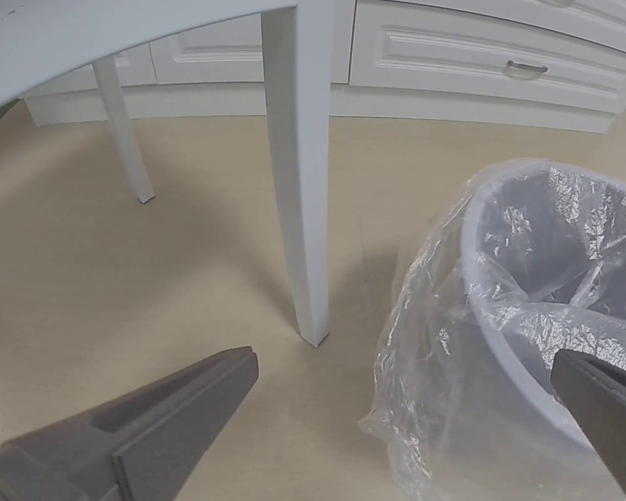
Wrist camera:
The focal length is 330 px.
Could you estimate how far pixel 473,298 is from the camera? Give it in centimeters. about 14.9 cm
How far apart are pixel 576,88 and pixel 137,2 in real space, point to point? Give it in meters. about 0.907 m
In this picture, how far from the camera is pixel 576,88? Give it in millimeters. about 561 mm
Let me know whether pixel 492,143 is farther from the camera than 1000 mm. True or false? false
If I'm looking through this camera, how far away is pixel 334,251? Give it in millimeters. about 471 mm
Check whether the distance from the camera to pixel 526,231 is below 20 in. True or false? true
